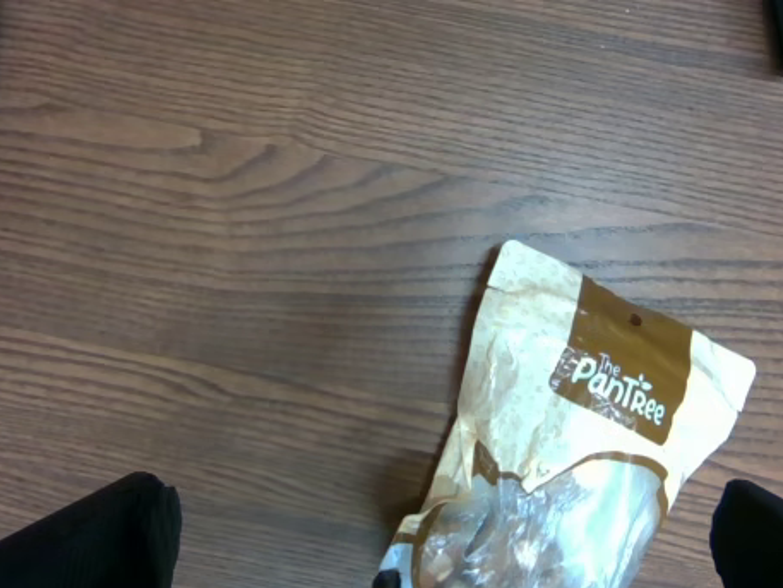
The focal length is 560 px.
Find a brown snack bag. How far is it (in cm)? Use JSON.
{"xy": [602, 391], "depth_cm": 26.0}
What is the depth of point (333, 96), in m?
0.30
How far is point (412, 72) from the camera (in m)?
0.30
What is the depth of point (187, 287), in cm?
29.7
